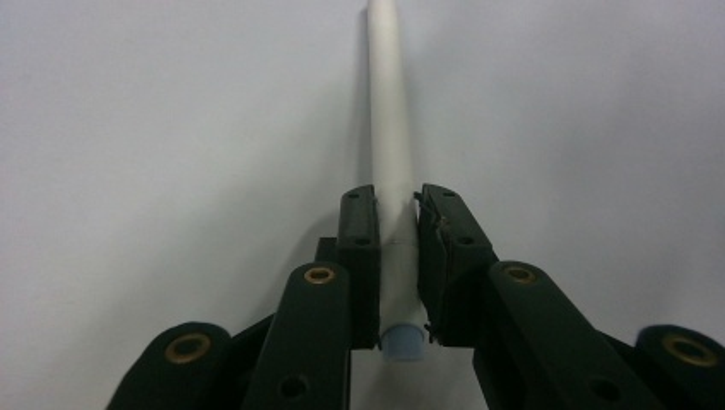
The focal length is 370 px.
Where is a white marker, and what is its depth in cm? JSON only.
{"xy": [400, 308], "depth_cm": 8.4}
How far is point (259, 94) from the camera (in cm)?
14.2
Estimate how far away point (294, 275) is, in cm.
7.1
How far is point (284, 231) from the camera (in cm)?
11.9
